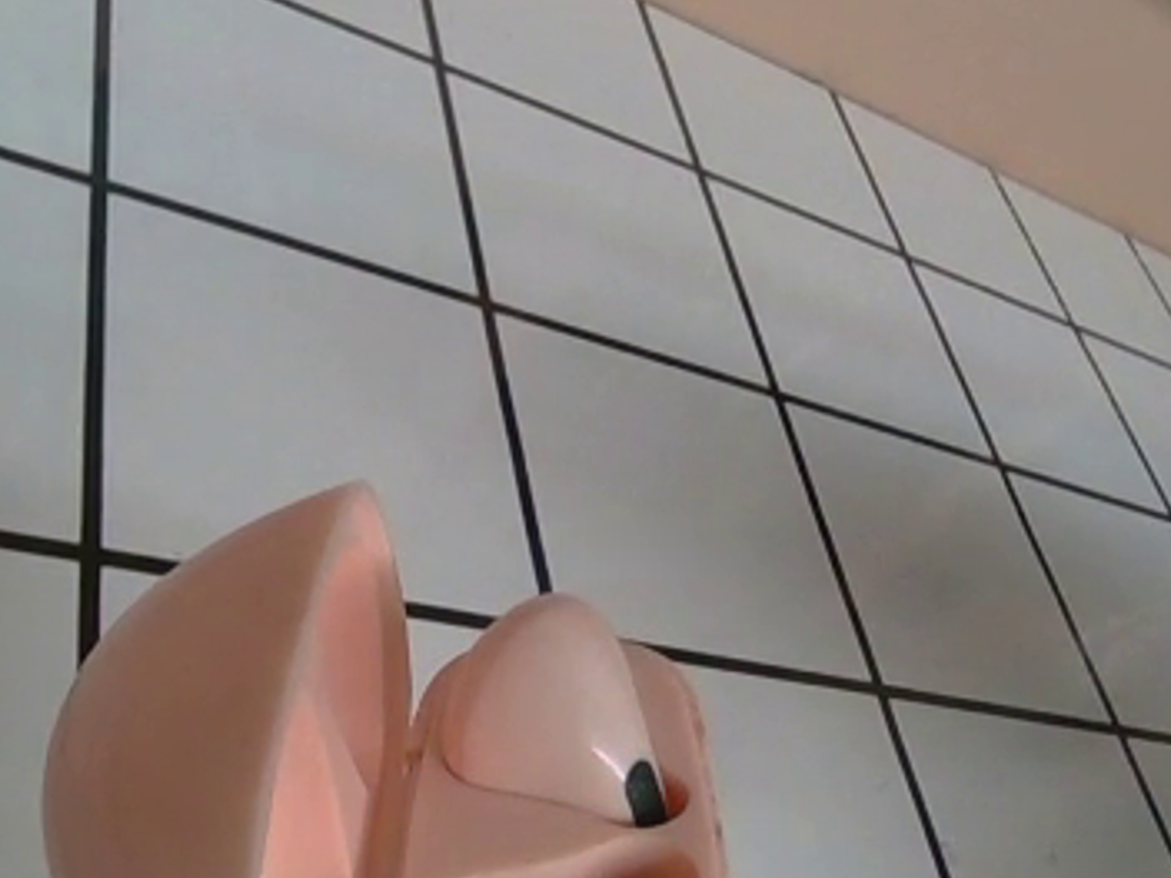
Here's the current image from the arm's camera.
- After mirroring the image left-to-right, would the seated earbud near (543, 720) sit to the left or right of the lid near (234, 726)?
- Left
- Which should a helper touch first if told to work through the objects from right to left in this photo, the seated earbud near (543, 720) or the lid near (234, 726)?
- The seated earbud
